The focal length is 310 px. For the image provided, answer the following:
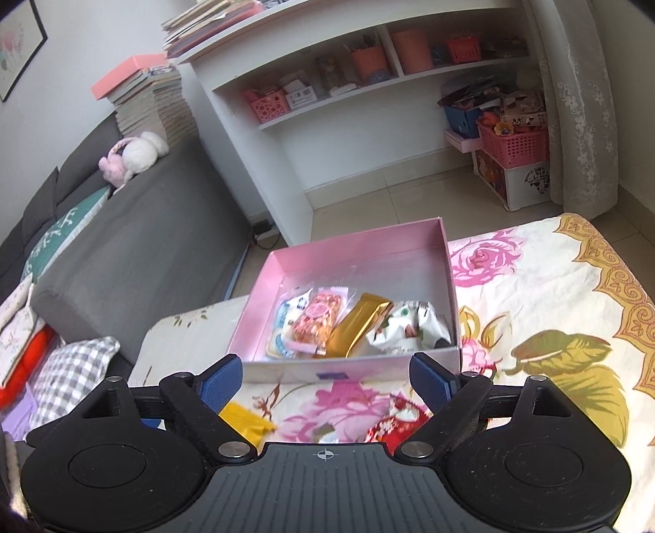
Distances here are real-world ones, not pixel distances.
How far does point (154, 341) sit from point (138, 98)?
0.76 m

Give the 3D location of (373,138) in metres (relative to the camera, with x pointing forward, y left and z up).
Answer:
(1.118, -0.176, 0.492)

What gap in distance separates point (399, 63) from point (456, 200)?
0.50m

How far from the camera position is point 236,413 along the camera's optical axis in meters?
0.29

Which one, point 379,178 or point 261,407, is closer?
point 261,407

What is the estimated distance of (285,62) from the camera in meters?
0.89

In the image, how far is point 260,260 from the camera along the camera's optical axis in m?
1.15

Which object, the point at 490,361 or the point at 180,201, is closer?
the point at 490,361

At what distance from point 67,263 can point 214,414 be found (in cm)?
62.5

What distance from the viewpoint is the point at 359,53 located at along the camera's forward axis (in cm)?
81.9

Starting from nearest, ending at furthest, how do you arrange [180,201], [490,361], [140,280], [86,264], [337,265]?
[490,361], [337,265], [86,264], [140,280], [180,201]

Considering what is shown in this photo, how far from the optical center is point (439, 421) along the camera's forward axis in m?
0.07

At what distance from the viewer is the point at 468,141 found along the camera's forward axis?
0.90 m

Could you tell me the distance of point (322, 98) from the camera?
0.90 m

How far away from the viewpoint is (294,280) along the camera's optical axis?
0.46m

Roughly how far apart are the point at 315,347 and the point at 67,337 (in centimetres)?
62.0

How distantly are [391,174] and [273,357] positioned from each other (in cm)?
103.8

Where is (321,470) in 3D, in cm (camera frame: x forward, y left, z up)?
(4.9, 0.1, -3.7)

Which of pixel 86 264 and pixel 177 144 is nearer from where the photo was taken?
pixel 86 264

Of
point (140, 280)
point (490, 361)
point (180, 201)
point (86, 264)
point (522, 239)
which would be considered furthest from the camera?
point (180, 201)

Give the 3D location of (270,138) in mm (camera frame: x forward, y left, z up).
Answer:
(997, 195, 439)

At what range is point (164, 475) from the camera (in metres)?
0.04

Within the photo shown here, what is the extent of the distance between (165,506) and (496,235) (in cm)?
43.2
